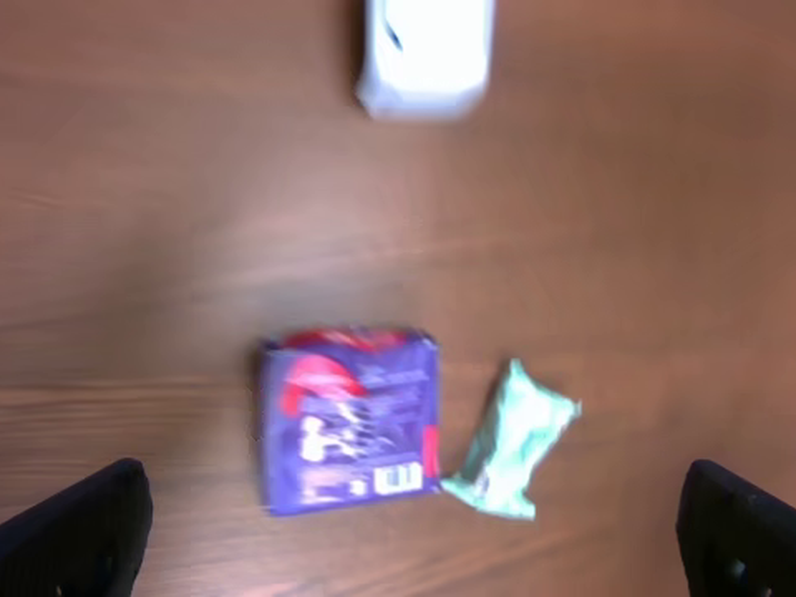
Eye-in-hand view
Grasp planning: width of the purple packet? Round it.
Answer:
About 12 cm, judging by the image.
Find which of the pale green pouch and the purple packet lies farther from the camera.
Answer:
It would be the pale green pouch.
